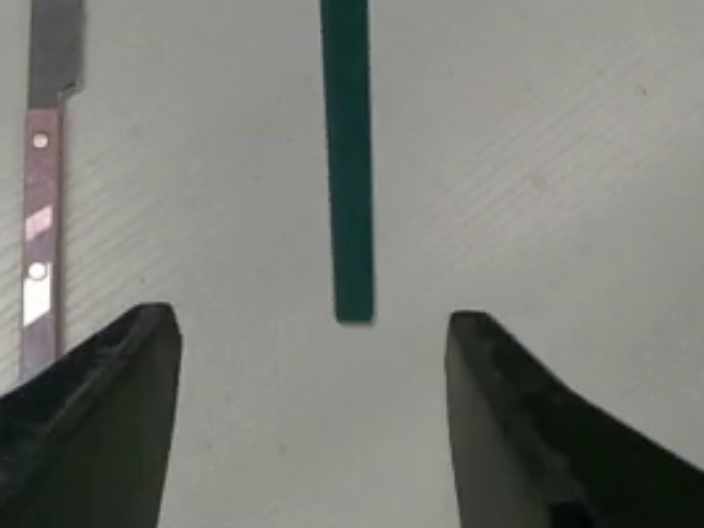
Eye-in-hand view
I want to know how far the point at (193, 53) is from the camera. Reply in plain English.
Answer:
Roughly 0.366 m from the viewpoint.
How far is the point at (321, 316) from where the picture was taken? Reply in plain English.
Answer:
It's roughly 0.352 m from the lens.
I need to know: is the point at (311, 416) over 0.64 m from the camera? True or false?
Answer:
False
How distant is the point at (61, 411) from the point at (311, 416)? Reply in plain English.
Answer:
My estimate is 0.247 m.
Could you estimate how far the point at (66, 440) is from the camera? Reply in plain English.
Answer:
Somewhere near 0.095 m.
What distance separates the point at (56, 261) from the camera? Reply in plain English.
Answer:
Its depth is about 0.350 m.
Check: the point at (660, 132) nearer than 0.6 m to camera? True or false?
Answer:
True
